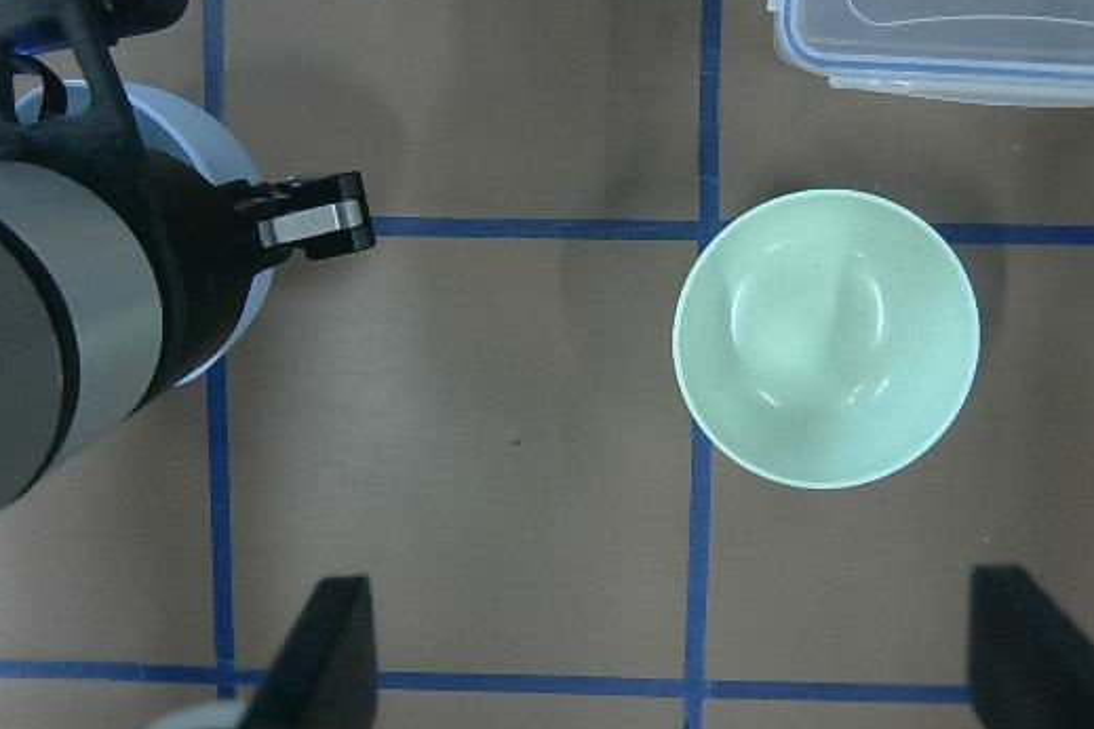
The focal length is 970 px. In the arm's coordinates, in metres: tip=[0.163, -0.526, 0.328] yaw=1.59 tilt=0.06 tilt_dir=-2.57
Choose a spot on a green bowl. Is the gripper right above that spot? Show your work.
Green bowl: pixel (825, 329)
Going straight down, the gripper lands at: (641, 330)
Error right in the picture: about 0.089 m
Error up in the picture: about 0.000 m
Picture right, in the arm's axes = (cos(yaw), sin(yaw)) = (cos(1.59), sin(1.59)) = (-0.019, 1.000)
Picture up, in the arm's axes = (-sin(yaw), cos(yaw)) = (-1.000, -0.019)
Move = error right * picture right + error up * picture up = 0.089 * (-0.019, 1.000) + 0.000 * (-1.000, -0.019) = (-0.002, 0.089) m
New position = tip + move = (0.163, -0.526) + (-0.002, 0.089) = (0.161, -0.437) m
Length of the move = sqrt((-0.002)^2 + 0.089^2) = 0.089 m
Lined up (within 0.02 m)? 0.089 >= 0.02, so no
